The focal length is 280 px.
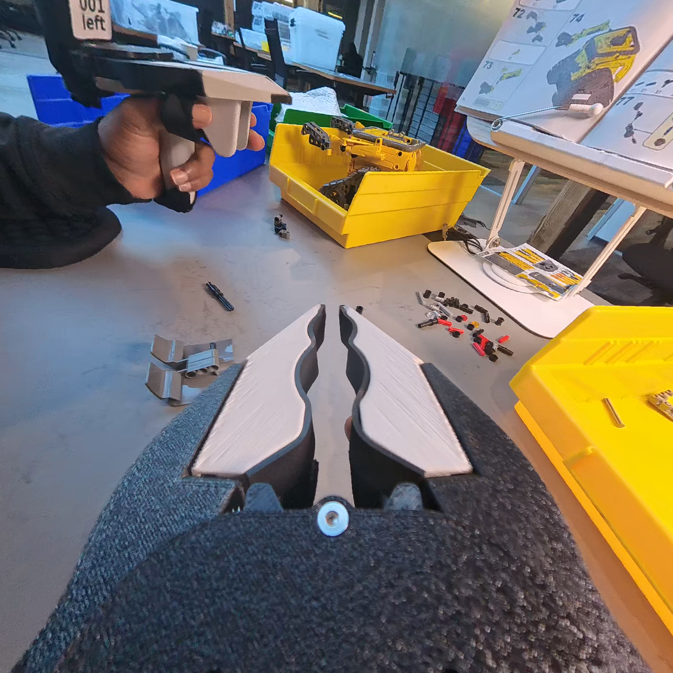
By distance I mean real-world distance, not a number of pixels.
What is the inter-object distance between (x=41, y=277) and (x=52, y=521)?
0.734 feet

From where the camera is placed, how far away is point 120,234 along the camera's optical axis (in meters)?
0.32

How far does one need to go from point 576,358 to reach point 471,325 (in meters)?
0.11

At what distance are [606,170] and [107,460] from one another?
1.496 feet

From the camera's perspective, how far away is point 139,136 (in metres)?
0.25

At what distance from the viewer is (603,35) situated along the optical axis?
0.28 m

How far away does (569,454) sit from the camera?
0.594 ft

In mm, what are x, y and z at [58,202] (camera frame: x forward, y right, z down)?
(275, -271, -131)

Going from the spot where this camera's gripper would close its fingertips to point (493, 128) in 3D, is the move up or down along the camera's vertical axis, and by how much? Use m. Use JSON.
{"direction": "up", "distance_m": 0.238}

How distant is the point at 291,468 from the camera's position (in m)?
0.07

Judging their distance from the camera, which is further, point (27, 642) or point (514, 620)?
point (27, 642)

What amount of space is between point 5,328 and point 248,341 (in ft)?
0.57

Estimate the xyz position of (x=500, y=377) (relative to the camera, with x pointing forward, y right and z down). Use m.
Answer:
(0.270, 0.157, 0.039)

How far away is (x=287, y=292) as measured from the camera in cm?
30.4

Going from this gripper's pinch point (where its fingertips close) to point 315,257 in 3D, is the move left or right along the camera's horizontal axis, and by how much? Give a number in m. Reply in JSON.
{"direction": "left", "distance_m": 0.027}

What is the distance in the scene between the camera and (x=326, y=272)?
34.7 cm

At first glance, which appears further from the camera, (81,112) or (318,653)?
(81,112)

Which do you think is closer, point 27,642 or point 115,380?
point 27,642

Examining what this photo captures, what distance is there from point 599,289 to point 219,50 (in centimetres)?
636.5

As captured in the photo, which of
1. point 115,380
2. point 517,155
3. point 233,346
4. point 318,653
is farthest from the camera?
point 517,155

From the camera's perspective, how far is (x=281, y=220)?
1.402ft

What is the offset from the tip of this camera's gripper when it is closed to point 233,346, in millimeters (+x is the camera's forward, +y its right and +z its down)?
(85, -86, 23)

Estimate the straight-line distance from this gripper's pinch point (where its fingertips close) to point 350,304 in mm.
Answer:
158

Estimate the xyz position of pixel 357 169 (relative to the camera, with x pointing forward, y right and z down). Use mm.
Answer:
(434, 32, -257)

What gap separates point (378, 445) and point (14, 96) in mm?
4585

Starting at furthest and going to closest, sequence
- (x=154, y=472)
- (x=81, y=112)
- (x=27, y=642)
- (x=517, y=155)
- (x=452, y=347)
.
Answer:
(x=81, y=112)
(x=517, y=155)
(x=452, y=347)
(x=27, y=642)
(x=154, y=472)

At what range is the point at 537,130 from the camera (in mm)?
310
